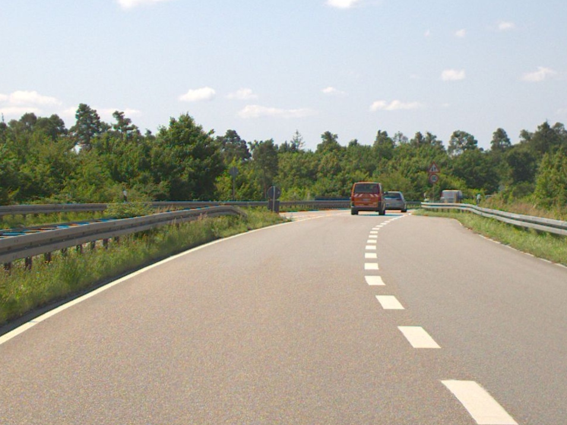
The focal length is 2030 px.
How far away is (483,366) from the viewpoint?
17.3 metres

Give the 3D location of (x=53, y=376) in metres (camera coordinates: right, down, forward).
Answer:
(-1.82, 1.29, 16.06)

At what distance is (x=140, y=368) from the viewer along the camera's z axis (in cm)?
1680

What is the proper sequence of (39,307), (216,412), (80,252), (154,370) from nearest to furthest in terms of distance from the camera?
(216,412) < (154,370) < (39,307) < (80,252)

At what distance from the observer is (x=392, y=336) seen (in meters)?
20.5

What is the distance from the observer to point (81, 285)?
2709cm

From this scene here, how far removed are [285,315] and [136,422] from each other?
10682 millimetres

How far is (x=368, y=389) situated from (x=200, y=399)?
1463 mm

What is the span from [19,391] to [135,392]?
84cm

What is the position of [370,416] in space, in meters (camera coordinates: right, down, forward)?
(0.57, 1.34, 13.46)

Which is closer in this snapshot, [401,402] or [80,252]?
[401,402]

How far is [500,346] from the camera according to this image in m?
19.4

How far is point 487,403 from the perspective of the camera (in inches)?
567

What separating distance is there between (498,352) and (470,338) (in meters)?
1.51

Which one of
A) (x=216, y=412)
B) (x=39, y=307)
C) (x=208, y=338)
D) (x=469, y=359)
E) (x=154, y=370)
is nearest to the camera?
(x=216, y=412)

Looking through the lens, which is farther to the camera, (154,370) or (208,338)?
(208,338)

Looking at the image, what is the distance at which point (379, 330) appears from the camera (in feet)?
70.3

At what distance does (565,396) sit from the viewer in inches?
587

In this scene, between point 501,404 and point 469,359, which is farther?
point 469,359

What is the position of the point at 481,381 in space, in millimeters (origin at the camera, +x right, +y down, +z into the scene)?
(1548, 1315, 15874)

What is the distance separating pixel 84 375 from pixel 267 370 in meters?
1.56

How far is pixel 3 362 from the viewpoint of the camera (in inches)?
676

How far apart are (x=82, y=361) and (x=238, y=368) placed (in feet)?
4.61
